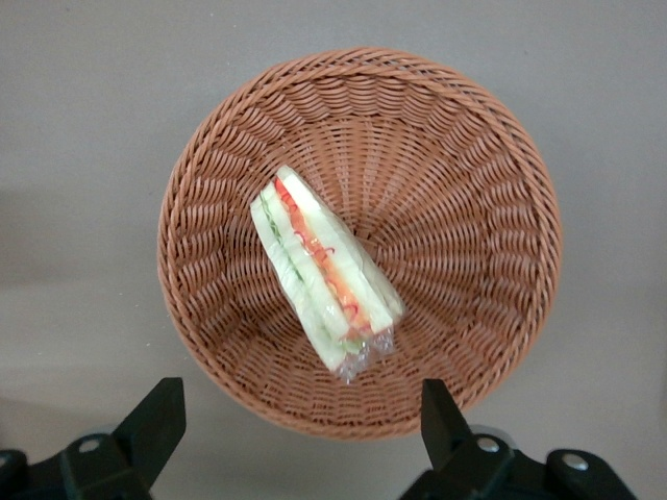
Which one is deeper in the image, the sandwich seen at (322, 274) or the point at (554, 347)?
the point at (554, 347)

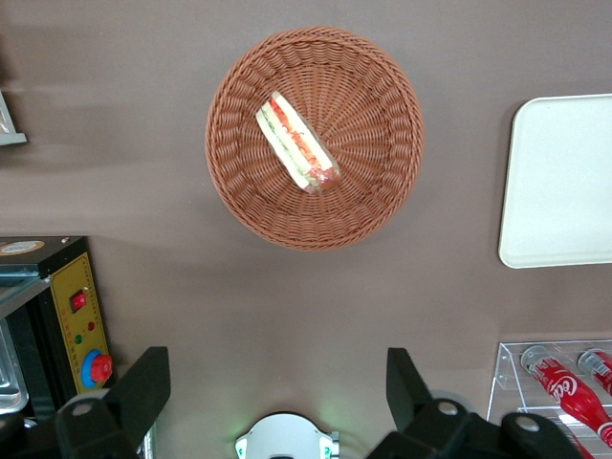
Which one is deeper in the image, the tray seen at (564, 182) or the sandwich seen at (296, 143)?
the tray

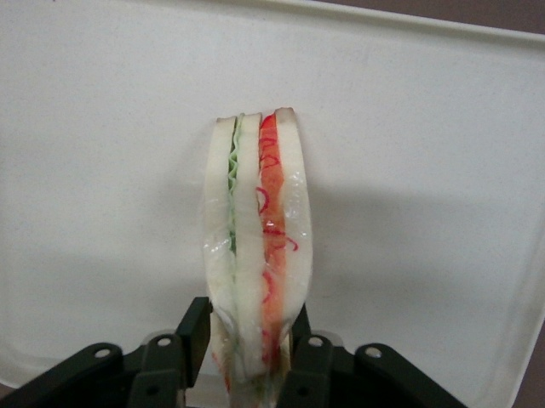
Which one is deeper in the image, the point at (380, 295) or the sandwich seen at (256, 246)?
the point at (380, 295)

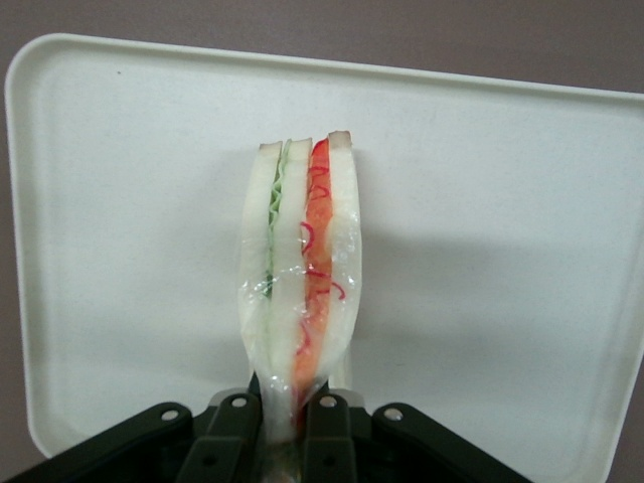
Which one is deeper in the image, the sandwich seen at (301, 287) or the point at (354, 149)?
the point at (354, 149)

